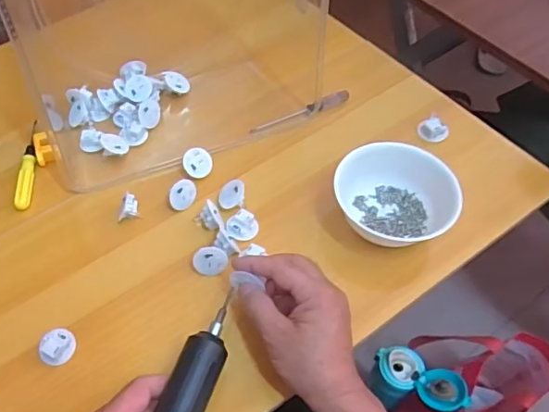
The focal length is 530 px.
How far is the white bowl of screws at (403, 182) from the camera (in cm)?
53.1
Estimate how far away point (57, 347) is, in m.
0.470
